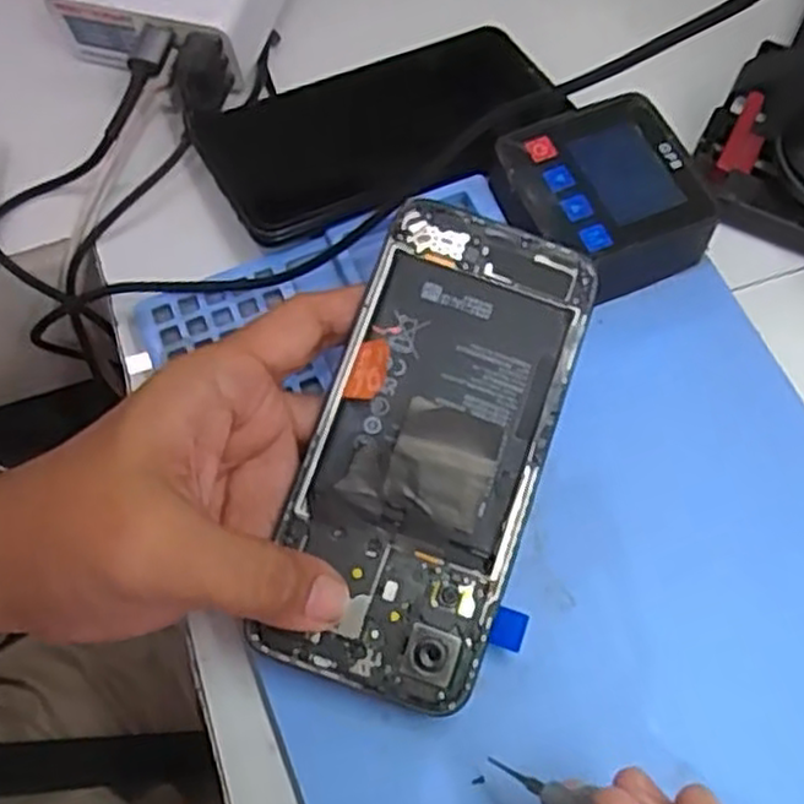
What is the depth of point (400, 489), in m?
0.275
